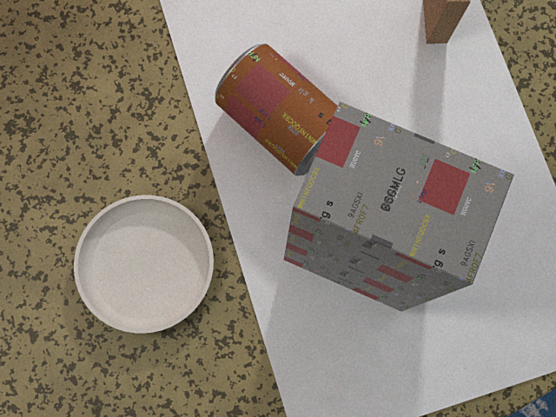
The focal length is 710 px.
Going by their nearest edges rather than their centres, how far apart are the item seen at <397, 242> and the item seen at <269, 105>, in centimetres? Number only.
1.4
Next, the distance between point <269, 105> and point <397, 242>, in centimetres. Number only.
23.5
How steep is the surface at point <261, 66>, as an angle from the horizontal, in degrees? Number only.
11
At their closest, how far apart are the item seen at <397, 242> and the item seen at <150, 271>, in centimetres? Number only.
6.5
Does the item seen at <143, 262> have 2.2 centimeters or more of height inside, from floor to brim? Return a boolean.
false
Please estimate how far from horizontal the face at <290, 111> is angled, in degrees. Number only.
10
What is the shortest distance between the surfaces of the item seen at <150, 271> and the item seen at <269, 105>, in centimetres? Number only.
9.0
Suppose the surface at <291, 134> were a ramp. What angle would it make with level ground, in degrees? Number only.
32
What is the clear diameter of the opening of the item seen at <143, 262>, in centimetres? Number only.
12.0
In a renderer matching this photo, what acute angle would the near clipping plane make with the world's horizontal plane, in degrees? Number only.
12
